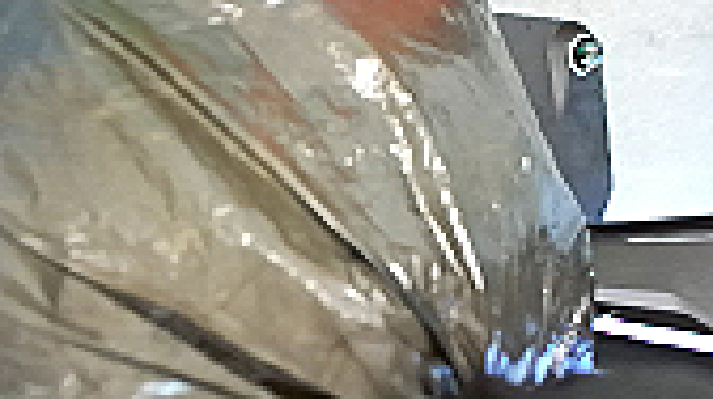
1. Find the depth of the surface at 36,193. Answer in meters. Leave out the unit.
0.090
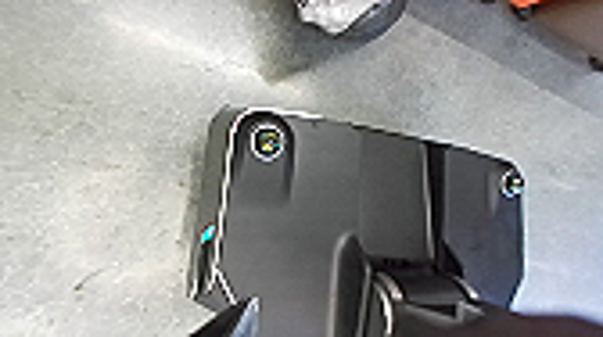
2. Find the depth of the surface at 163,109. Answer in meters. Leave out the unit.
0.731
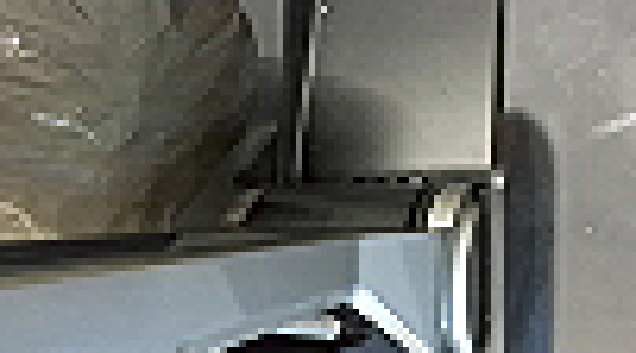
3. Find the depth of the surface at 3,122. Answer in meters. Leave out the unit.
0.295
